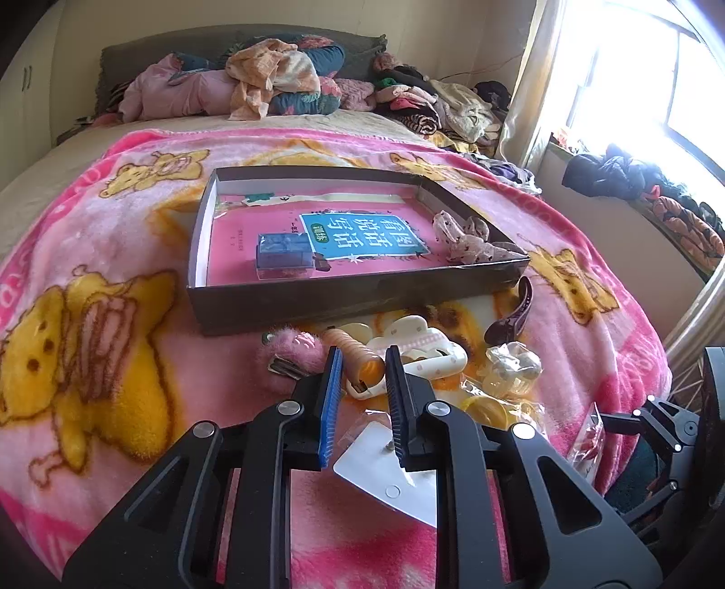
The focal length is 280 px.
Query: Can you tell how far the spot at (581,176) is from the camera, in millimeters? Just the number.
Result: 1210
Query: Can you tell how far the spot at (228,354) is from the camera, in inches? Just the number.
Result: 6.0
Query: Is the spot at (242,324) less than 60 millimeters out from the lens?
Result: No.
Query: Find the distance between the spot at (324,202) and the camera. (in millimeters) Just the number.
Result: 329
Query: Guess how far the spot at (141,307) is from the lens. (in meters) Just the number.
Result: 0.154
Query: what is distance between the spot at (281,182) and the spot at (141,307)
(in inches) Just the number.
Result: 9.2
